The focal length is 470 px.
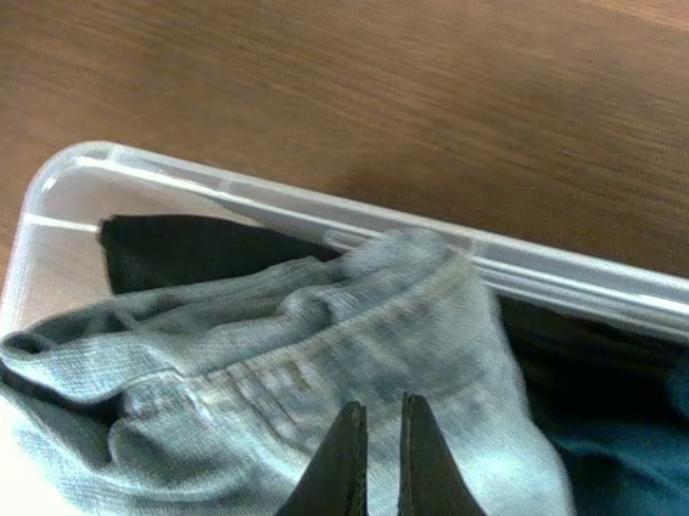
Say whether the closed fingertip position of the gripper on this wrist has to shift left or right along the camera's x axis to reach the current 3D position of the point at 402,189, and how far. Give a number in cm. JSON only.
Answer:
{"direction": "right", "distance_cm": 3.1}

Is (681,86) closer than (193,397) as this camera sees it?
No

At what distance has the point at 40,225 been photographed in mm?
169

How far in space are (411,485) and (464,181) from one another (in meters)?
0.226

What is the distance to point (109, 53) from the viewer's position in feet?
1.071

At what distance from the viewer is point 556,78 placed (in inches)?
10.12

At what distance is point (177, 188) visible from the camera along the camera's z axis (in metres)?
0.157

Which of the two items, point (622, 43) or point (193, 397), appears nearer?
point (193, 397)

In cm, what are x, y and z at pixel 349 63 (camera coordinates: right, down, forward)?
(0.3, -12.0, 28.6)

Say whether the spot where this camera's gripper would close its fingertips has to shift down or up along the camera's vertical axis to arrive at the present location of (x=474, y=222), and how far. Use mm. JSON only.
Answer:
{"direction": "up", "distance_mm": 55}

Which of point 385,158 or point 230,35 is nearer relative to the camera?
point 385,158

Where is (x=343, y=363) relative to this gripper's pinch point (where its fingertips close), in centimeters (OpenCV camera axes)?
(-0.4, -0.6, 3.3)

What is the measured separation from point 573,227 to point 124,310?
22.3 cm

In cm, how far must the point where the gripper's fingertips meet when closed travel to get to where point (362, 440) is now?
1.9

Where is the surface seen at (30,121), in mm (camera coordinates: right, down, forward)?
(-223, -98, 338)

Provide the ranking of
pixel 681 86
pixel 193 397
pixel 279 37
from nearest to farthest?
1. pixel 193 397
2. pixel 681 86
3. pixel 279 37

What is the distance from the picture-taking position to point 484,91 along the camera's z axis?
10.47 inches

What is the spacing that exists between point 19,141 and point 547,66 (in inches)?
14.09

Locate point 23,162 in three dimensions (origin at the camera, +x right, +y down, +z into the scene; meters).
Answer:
(-0.227, -0.068, 0.338)

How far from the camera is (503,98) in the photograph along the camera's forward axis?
263mm

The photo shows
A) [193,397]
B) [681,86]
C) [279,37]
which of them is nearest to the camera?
[193,397]

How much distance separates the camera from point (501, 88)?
0.866 ft

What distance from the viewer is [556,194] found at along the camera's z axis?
9.99 inches

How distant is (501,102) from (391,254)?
0.172 meters

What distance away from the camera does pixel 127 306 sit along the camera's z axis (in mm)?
149

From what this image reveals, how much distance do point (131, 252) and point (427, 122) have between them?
0.583 feet

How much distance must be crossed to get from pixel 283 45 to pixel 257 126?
5.5cm
